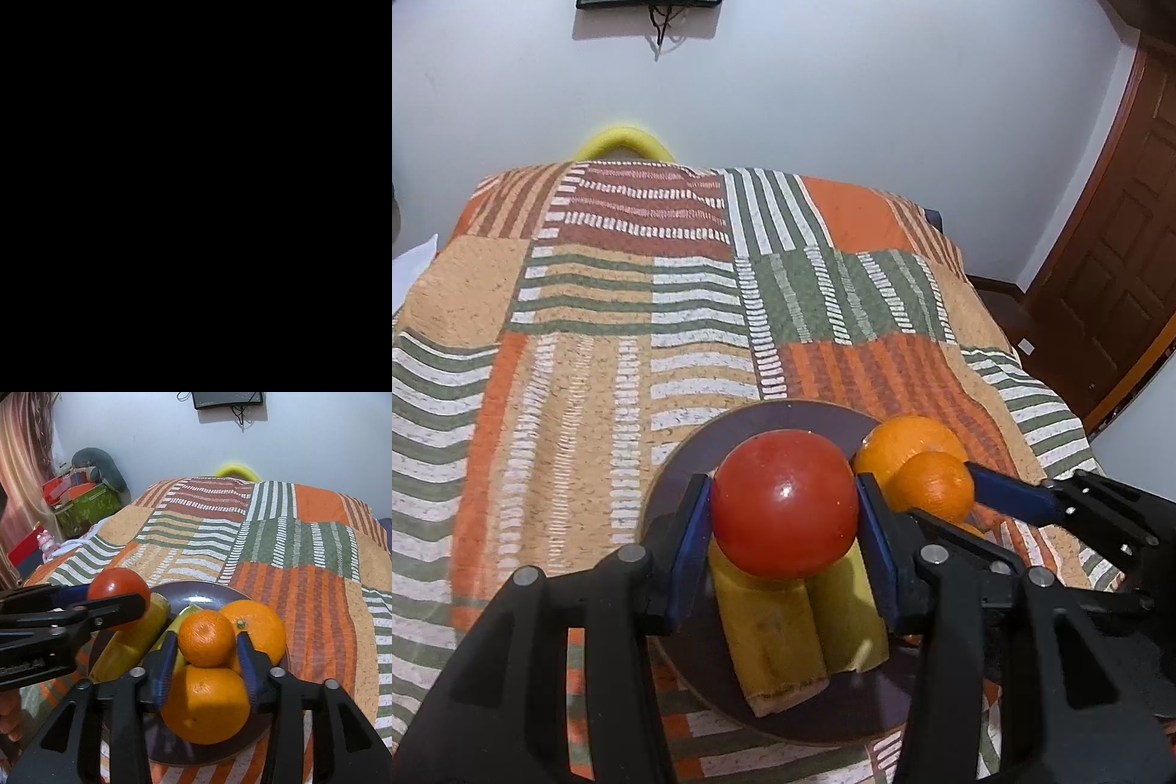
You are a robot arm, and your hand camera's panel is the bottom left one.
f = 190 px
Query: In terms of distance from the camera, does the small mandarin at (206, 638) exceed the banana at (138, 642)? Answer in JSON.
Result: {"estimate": false}
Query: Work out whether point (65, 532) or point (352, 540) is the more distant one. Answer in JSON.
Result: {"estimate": "point (65, 532)"}
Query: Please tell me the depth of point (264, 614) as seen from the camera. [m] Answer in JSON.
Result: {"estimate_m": 0.135}
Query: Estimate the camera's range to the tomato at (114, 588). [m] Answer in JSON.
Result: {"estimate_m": 0.121}
